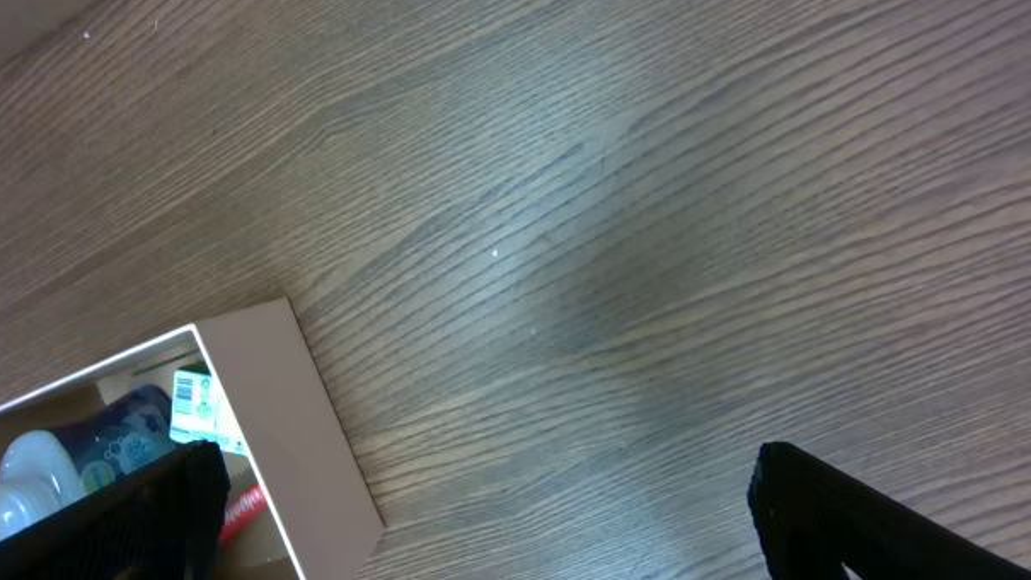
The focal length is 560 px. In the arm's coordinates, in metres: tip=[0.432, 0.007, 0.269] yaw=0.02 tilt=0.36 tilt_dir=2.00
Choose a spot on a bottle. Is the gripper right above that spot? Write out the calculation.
Bottle: pixel (63, 461)
Spot straight below the gripper: (545, 282)
Gap right in the image ≈ -0.283 m
Gap up in the image ≈ -0.105 m
Image right, in the arm's axes = (cos(yaw), sin(yaw)) = (cos(0.02), sin(0.02)) = (1.000, 0.020)
Image up, in the arm's axes = (-sin(yaw), cos(yaw)) = (-0.020, 1.000)
Move = gap right · image right + gap up · image up = -0.283 · (1.000, 0.020) + (-0.105) · (-0.020, 1.000) = (-0.281, -0.111) m
New position = tip + move = (0.432, 0.007) + (-0.281, -0.111) = (0.151, -0.104) m
Distance to move = √((-0.281)² + (-0.111)²) = 0.302 m
Lined up (within 0.02 m)? 0.302 ≥ 0.02, so no
